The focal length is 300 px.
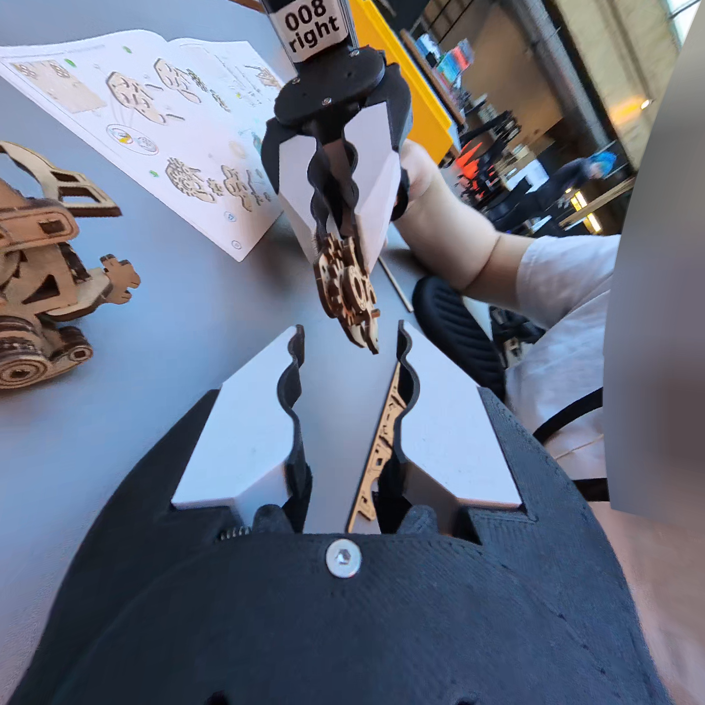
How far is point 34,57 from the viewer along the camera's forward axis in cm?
15.4

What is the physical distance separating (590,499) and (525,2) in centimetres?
765.5

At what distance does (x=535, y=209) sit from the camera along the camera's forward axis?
9.770 feet

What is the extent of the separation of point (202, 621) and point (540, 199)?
372.6cm

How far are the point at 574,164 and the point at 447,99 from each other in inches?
54.25

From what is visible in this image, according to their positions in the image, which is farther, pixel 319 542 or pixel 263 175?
pixel 263 175

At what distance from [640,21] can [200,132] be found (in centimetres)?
797.4

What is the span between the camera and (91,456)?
104 millimetres

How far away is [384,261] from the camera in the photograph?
0.341 meters

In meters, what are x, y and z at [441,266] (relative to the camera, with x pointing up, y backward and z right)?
(0.114, -0.389, 0.118)

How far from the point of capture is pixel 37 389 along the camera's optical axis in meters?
0.101

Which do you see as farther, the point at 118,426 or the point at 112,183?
the point at 112,183

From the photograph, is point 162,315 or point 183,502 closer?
point 183,502

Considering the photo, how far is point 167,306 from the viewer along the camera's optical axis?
146mm

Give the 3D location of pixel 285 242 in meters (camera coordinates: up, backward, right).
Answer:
(0.086, -0.231, -0.053)

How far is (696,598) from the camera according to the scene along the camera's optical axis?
6.83 inches

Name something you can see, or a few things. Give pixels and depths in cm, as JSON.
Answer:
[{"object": "half-built wooden model", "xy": [34, 274], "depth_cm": 8.1}, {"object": "grey worktop", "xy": [183, 324], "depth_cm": 14.7}, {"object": "open instruction booklet", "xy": [152, 126], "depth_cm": 18.8}]

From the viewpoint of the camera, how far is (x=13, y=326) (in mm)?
81
